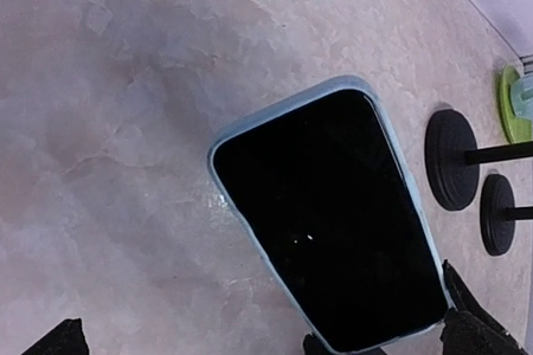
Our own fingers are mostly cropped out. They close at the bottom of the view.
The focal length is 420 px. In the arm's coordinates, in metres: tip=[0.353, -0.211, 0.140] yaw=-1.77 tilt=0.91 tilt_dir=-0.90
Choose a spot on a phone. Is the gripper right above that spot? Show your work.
Phone: at (315, 179)
Going straight down, the gripper lands at: (100, 279)
Error right in the picture ≈ 0.059 m
Error up in the picture ≈ 0.047 m
Picture right, in the arm's axes = (cos(yaw), sin(yaw)) = (cos(-1.77), sin(-1.77)) = (-0.198, -0.980)
Picture up, in the arm's axes = (-sin(yaw), cos(yaw)) = (0.980, -0.198)
Move = error right × picture right + error up × picture up = 0.059 × (-0.198, -0.980) + 0.047 × (0.980, -0.198) = (0.034, -0.067) m
New position = tip + move = (0.353, -0.211) + (0.034, -0.067) = (0.387, -0.278) m
Distance to move = √(0.034² + (-0.067)²) = 0.075 m
Lined up (within 0.02 m)? 0.075 ≥ 0.02, so no
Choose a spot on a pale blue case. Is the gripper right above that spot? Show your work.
Pale blue case: at (342, 83)
Going straight down, the gripper lands at: (100, 279)
Error right in the picture ≈ 0.052 m
Error up in the picture ≈ 0.080 m
Picture right, in the arm's axes = (cos(yaw), sin(yaw)) = (cos(-1.77), sin(-1.77)) = (-0.198, -0.980)
Picture up, in the arm's axes = (-sin(yaw), cos(yaw)) = (0.980, -0.198)
Move = error right × picture right + error up × picture up = 0.052 × (-0.198, -0.980) + 0.080 × (0.980, -0.198) = (0.068, -0.067) m
New position = tip + move = (0.353, -0.211) + (0.068, -0.067) = (0.421, -0.278) m
Distance to move = √(0.068² + (-0.067)²) = 0.095 m
Lined up (within 0.02 m)? 0.095 ≥ 0.02, so no
